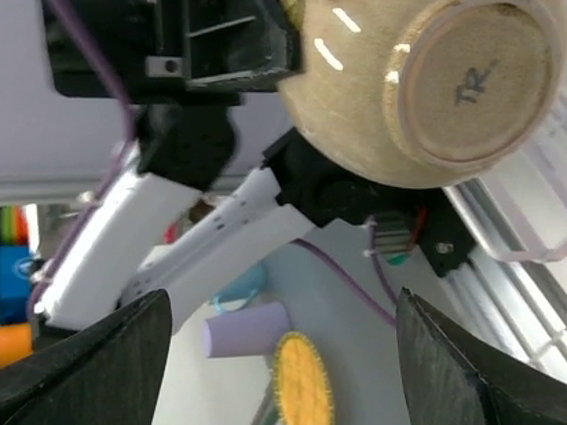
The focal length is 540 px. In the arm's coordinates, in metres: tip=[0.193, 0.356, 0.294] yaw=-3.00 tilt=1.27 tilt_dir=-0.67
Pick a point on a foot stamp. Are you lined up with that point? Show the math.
Foot stamp: pixel (471, 85)
Spot straight below the gripper: right of the image
Error right in the image ≈ -0.008 m
Error up in the image ≈ 0.064 m
Image right, in the arm's axes = (cos(yaw), sin(yaw)) = (cos(-3.00), sin(-3.00)) = (-0.990, -0.141)
Image up, in the arm's axes = (-sin(yaw), cos(yaw)) = (0.141, -0.990)
Move = error right × image right + error up × image up = -0.008 × (-0.990, -0.141) + 0.064 × (0.141, -0.990) = (0.017, -0.062) m
Target = tip + move = (0.193, 0.356) + (0.017, -0.062) = (0.210, 0.294) m
Distance to move = √(0.017² + (-0.062)²) = 0.064 m
Lined up (within 0.02 m)? 0.064 ≥ 0.02, so no
